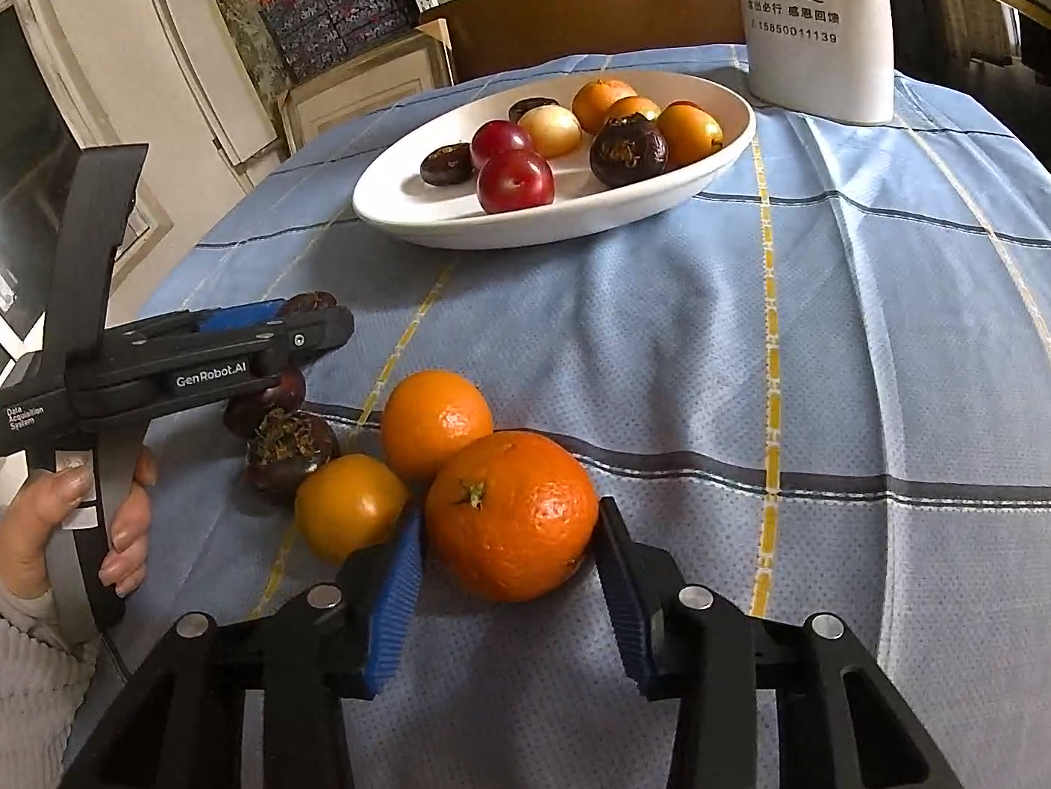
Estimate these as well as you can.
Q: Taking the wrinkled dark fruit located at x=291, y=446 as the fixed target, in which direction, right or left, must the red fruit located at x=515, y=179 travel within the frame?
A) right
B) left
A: B
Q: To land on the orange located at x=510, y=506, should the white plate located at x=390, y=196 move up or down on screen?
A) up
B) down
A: B
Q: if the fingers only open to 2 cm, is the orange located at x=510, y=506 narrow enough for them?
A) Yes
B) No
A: B
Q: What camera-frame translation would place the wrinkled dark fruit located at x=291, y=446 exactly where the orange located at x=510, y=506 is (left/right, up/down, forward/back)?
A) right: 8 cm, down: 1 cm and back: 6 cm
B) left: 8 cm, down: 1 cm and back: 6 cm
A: A
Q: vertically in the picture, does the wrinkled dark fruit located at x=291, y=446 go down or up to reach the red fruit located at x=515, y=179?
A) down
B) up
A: B
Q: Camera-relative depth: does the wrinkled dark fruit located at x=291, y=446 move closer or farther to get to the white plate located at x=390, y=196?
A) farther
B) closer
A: A
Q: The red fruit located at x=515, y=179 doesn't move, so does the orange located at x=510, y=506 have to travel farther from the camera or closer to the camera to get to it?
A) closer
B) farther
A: B
